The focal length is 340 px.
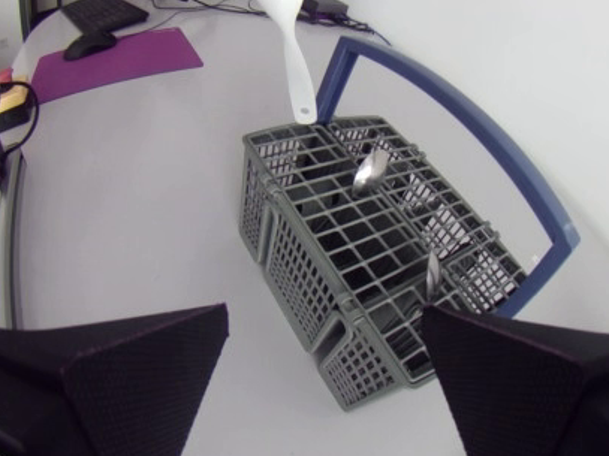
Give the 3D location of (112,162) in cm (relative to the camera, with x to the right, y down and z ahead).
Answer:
(-24.2, -8.1, 37.5)

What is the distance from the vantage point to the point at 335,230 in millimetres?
216

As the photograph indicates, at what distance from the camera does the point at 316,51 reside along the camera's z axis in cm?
70.0

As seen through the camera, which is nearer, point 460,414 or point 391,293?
point 460,414

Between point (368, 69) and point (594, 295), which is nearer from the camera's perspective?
point (594, 295)

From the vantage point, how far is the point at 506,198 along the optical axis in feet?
1.625

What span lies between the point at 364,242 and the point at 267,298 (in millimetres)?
131

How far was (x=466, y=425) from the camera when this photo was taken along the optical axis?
6.7cm

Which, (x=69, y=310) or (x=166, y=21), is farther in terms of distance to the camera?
(x=166, y=21)

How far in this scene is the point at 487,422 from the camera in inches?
2.32

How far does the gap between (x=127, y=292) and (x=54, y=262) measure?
0.095 metres

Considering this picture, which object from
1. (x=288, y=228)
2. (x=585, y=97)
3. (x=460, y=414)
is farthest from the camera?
(x=585, y=97)

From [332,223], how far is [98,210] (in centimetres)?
27.1

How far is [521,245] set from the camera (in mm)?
428

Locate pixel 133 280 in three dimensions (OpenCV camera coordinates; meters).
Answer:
(-0.161, 0.049, 0.290)

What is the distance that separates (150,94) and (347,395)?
50.4cm

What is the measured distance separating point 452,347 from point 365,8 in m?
1.101

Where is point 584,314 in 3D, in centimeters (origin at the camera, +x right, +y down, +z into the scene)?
(41.3, 13.2, 36.8)

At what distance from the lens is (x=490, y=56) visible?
0.625 metres

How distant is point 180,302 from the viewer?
0.288m

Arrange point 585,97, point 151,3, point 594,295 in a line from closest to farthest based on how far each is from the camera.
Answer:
point 594,295, point 585,97, point 151,3

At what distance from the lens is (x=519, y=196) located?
1.678 feet

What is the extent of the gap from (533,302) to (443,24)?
70.3 centimetres
